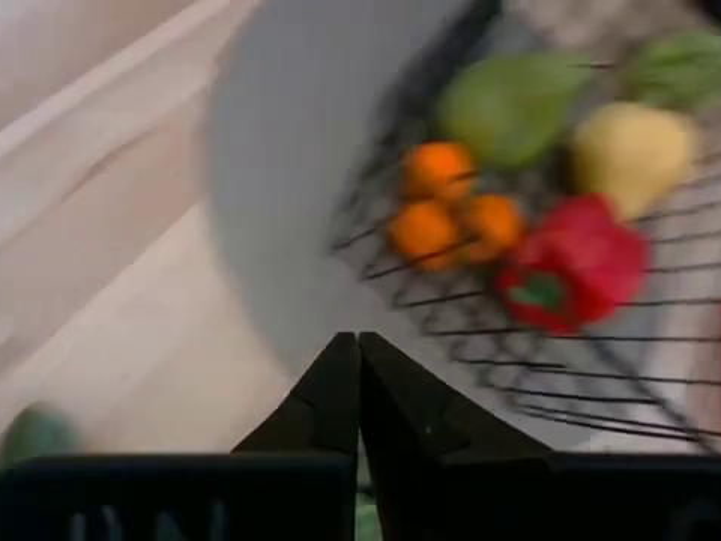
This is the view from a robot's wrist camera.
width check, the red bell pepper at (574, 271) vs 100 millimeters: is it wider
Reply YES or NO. NO.
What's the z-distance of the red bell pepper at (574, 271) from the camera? Approx. 279 millimeters.
